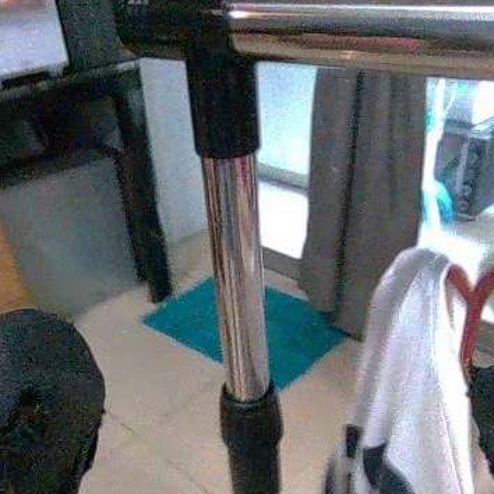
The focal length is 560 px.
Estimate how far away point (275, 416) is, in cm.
29.6
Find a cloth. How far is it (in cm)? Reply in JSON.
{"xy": [367, 126], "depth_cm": 103.7}
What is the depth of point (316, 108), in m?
1.088
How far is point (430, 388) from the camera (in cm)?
24.6
